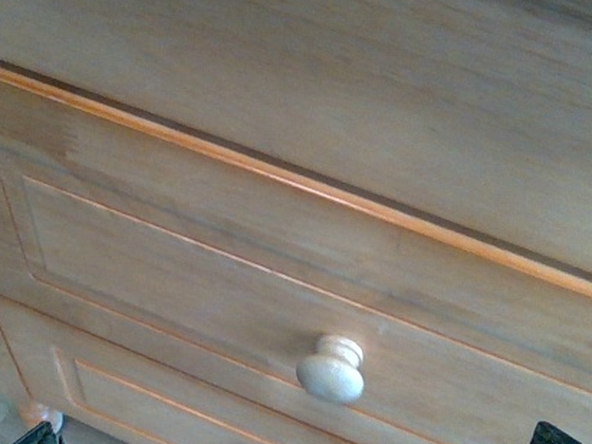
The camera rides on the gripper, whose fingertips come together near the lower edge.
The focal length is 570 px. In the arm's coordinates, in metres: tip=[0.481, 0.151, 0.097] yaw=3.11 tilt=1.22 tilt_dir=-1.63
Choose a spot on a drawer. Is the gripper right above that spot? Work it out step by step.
Drawer: pixel (177, 272)
Spot straight below the gripper: below the image
Offset right in the image ≈ -0.024 m
Offset up in the image ≈ 0.104 m
Image right, in the arm's axes = (cos(yaw), sin(yaw)) = (cos(3.11), sin(3.11)) = (-1.000, 0.032)
Image up, in the arm's axes = (-sin(yaw), cos(yaw)) = (-0.032, -1.000)
Move = offset right × image right + offset up × image up = -0.024 × (-1.000, 0.032) + 0.104 × (-0.032, -1.000) = (0.021, -0.105) m
Goal = tip + move = (0.481, 0.151) + (0.021, -0.105) = (0.502, 0.046) m
Length of the move = √(0.021² + (-0.105)²) = 0.107 m
Lined up (within 0.02 m)? 0.107 ≥ 0.02, so no
